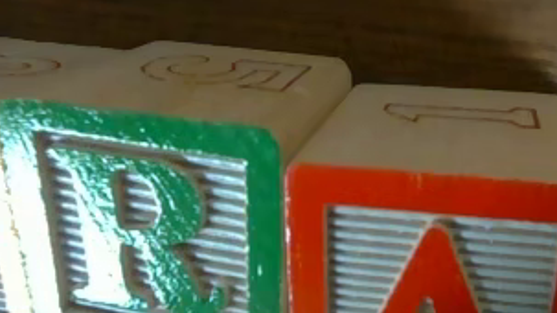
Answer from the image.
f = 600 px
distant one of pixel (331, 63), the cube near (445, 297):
pixel (331, 63)
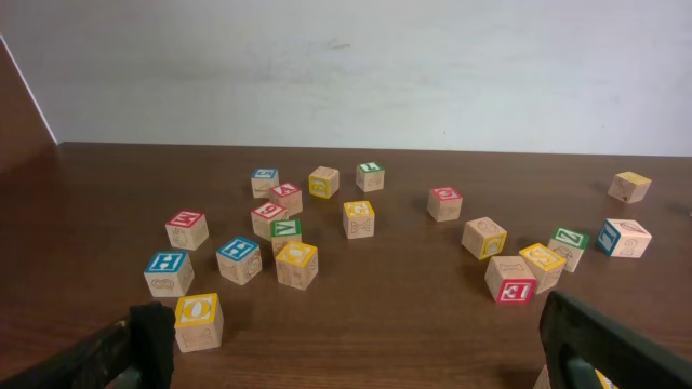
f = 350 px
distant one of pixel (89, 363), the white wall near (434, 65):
white wall near (434, 65)
